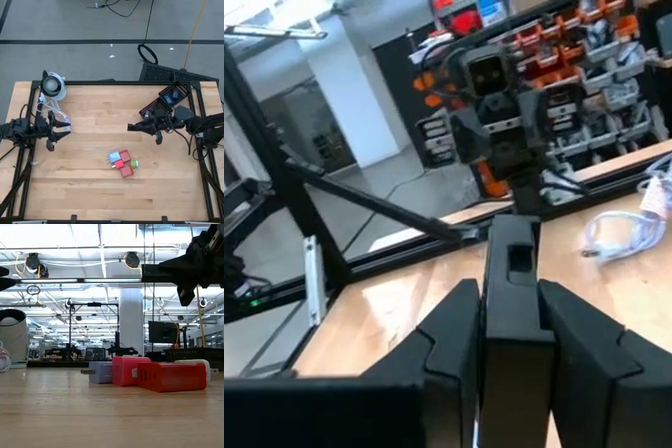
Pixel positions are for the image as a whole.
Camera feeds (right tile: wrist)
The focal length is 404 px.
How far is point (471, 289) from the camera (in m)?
0.10
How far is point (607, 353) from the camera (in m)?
0.07
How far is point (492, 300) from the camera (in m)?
0.09
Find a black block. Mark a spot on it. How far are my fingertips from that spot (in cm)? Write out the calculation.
Where the fingertips would meet: at (505, 296), depth ≈ 10.9 cm
Black block: at (511, 292), depth ≈ 9.3 cm
Ahead = object depth - fingertip depth = 9.3 - 10.9 = -1.6 cm
Right of the fingertips ≈ 0.0 cm
Down from the fingertips ≈ -0.3 cm
Total distance = sqrt(ahead^2 + right^2 + down^2) = sqrt((-1.6)^2 + 0.0^2 + (-0.3)^2) = 1.6 cm
